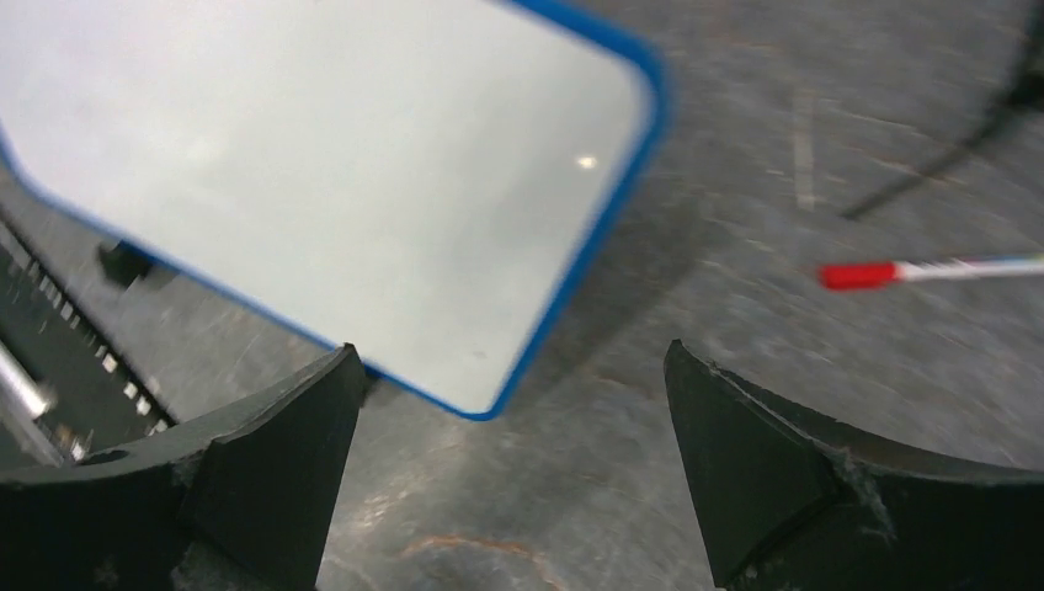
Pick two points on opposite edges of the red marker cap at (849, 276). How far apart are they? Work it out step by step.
Real span: about 4.2 cm
Endpoints: (820, 278), (897, 274)
Span in the image = sqrt((897 - 820)^2 + (278 - 274)^2) = 77 px
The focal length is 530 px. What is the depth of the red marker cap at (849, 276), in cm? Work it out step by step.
Depth = focal length * real span / span in the image = 530 * 4.2 / 77 = 28.9 cm
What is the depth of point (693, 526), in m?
0.31
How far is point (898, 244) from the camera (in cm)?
30.4
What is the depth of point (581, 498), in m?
0.31
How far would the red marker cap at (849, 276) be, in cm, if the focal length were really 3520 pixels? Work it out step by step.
Depth = focal length * real span / span in the image = 3520 * 4.2 / 77 = 192.0 cm
